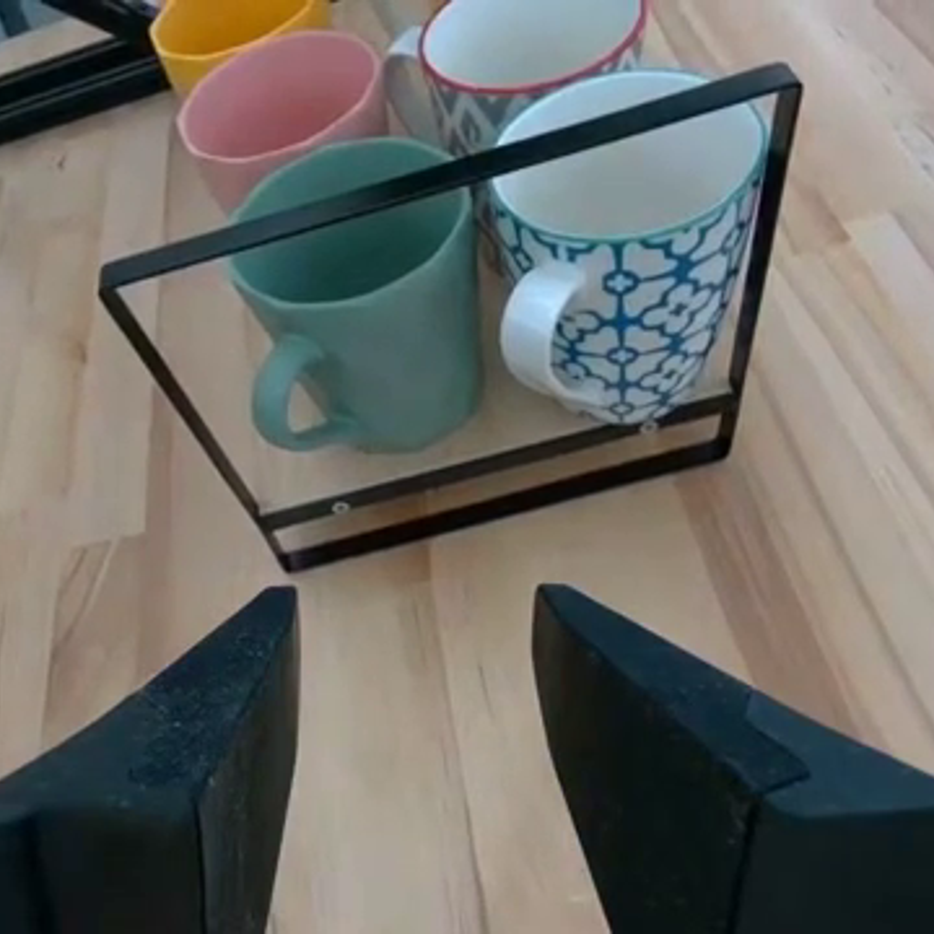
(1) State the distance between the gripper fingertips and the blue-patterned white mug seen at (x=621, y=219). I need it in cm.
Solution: 18.2 centimetres in a straight line.
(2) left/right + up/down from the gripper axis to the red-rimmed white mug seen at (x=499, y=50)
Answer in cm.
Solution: Aligning the claw with the red-rimmed white mug seen at (x=499, y=50) in the tool frame takes 5.5 centimetres to the right and 9.9 centimetres up.
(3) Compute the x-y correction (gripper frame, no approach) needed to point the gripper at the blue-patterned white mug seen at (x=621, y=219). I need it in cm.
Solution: You'd move 7.1 centimetres to the right and 3.9 centimetres up.
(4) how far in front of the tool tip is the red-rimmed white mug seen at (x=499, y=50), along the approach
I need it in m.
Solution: Approx. 0.301 metres.
